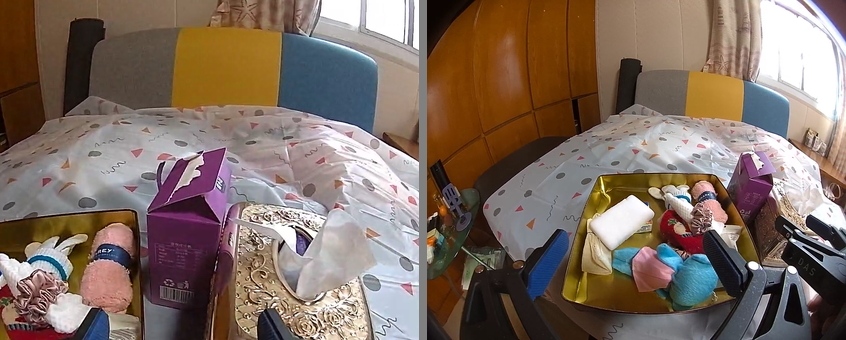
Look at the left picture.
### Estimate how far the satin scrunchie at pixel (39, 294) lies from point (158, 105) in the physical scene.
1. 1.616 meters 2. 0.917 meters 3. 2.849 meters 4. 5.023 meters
2

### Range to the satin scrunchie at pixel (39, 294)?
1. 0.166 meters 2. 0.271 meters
1

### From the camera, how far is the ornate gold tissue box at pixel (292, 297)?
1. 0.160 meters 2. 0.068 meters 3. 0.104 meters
1

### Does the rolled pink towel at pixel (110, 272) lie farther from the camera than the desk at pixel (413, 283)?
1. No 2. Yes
1

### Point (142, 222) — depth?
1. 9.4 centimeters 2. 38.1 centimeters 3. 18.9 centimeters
2

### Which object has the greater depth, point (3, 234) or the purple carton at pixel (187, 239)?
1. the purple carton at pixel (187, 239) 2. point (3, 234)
2

